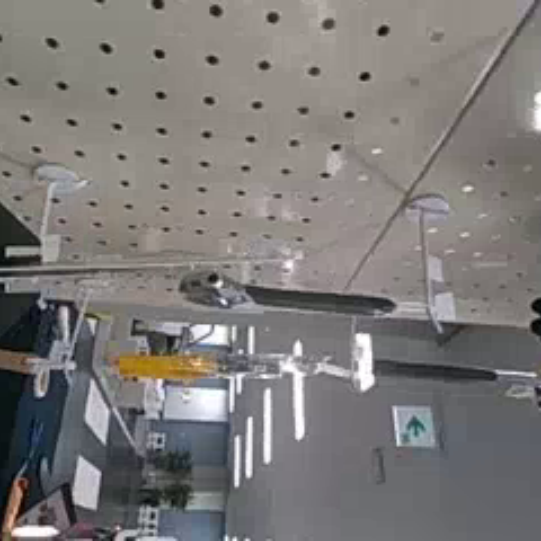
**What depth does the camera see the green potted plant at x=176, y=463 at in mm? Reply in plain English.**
From the lens, the green potted plant at x=176, y=463 is about 5367 millimeters away.

